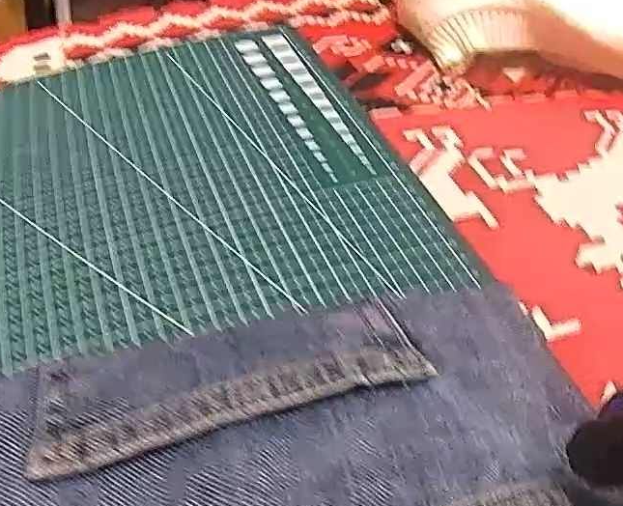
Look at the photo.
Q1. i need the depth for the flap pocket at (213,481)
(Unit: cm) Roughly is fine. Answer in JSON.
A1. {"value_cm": 18}

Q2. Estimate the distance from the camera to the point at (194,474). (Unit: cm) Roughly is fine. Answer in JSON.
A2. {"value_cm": 19}

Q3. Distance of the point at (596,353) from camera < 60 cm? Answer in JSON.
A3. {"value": true}

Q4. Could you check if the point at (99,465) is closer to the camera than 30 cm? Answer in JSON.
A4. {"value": true}

